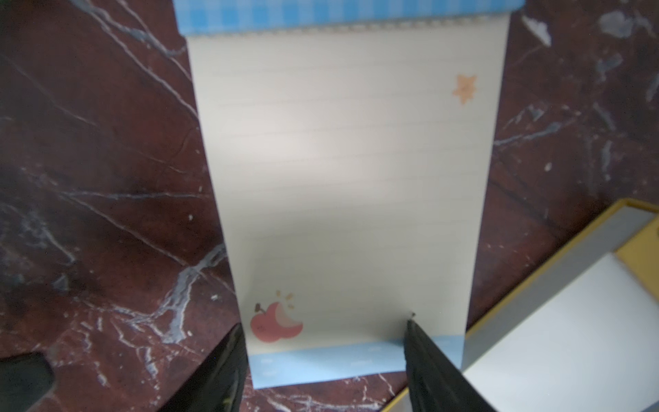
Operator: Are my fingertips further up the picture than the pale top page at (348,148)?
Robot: No
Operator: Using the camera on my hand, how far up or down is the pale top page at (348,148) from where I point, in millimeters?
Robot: Up: 69 millimetres
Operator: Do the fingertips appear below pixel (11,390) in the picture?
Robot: No
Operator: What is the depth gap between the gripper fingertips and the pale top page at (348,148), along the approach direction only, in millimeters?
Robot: About 12 millimetres
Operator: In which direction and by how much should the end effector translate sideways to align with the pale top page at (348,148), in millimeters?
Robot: Right: 7 millimetres
